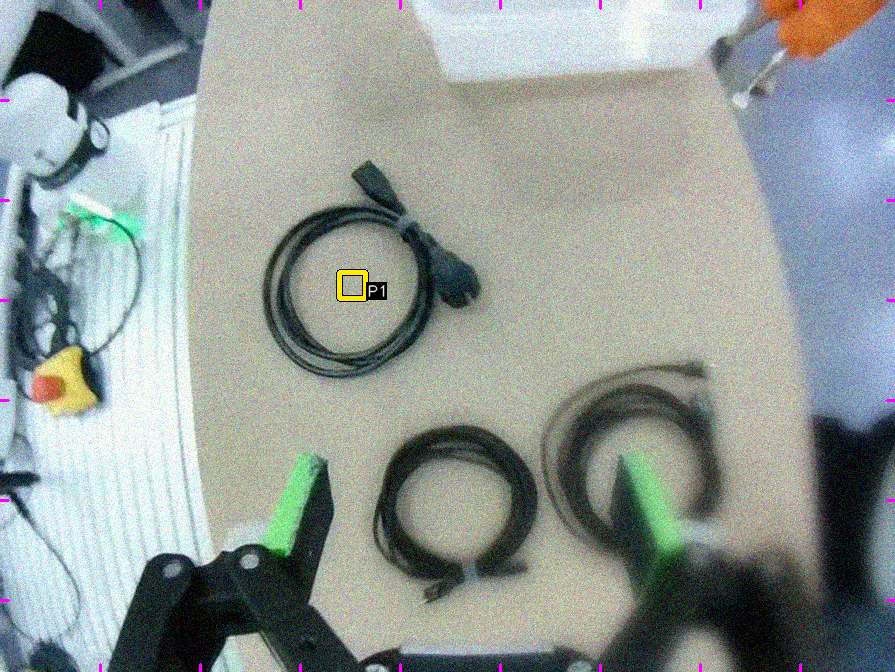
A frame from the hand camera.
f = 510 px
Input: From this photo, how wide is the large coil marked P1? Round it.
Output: 16 cm
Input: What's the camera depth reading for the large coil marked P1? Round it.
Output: 45 cm
